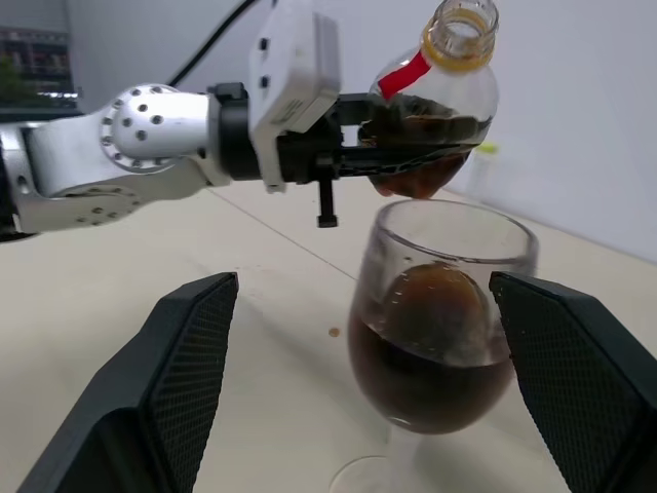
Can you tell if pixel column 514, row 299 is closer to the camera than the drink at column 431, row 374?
Yes.
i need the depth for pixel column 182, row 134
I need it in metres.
0.216 m.
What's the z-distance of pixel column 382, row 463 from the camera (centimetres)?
24.1 cm.
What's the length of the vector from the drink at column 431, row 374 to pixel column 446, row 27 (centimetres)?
14.0 cm.
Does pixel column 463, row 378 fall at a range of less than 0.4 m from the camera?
Yes.
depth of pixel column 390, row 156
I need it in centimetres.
21.6 cm.
